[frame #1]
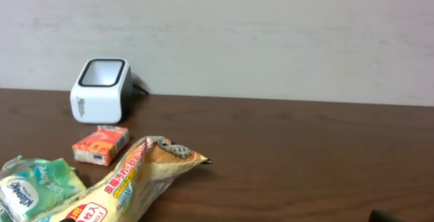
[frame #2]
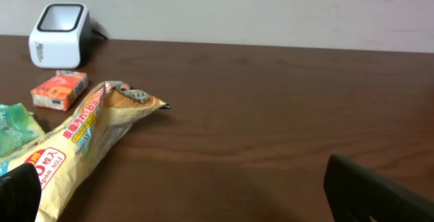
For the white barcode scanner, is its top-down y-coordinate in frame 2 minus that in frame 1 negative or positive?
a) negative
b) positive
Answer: a
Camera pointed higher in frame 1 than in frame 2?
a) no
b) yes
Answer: b
